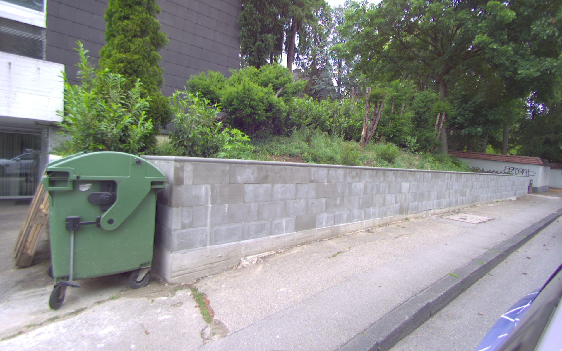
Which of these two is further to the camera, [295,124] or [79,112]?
[295,124]

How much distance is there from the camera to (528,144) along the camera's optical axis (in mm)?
20657

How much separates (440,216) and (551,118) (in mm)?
18904

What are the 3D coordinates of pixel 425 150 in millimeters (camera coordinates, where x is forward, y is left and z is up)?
(13385, -6846, 944)

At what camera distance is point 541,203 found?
41.1ft

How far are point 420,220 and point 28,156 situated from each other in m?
11.3

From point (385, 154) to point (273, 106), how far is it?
4.54 meters

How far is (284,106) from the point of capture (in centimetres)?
697

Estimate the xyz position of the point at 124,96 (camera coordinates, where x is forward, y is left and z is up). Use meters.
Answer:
(4.60, 2.41, 1.15)

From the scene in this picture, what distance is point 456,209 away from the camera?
9133 mm

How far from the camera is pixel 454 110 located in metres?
17.1

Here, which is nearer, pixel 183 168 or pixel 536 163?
pixel 183 168

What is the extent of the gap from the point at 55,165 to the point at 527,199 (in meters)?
17.9

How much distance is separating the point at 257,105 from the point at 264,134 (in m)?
1.88

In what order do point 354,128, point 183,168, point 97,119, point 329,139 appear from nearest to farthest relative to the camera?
point 183,168, point 97,119, point 329,139, point 354,128

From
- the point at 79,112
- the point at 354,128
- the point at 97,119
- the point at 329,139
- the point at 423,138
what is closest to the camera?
the point at 79,112

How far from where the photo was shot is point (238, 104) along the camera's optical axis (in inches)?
245

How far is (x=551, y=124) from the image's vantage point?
1939 centimetres

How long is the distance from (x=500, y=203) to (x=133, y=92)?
519 inches

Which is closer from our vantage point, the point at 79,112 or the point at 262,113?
the point at 79,112

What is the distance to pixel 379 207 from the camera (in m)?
6.25

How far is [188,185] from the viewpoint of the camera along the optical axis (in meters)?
3.41

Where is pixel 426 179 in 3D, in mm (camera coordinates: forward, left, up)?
(7725, -3968, -190)
